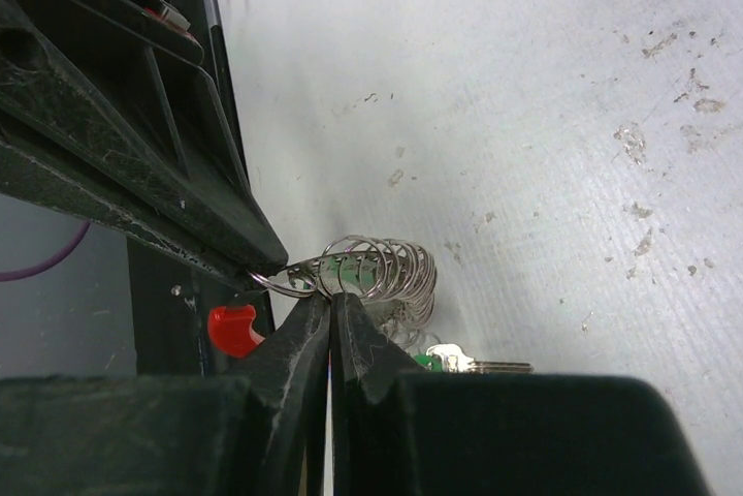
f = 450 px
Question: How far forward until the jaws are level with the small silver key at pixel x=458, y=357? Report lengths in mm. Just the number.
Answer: 23

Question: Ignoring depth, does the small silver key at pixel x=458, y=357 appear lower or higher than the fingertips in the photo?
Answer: lower

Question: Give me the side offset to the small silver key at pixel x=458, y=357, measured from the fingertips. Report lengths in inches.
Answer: right 2.6

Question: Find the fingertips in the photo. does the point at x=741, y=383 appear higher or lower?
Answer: lower

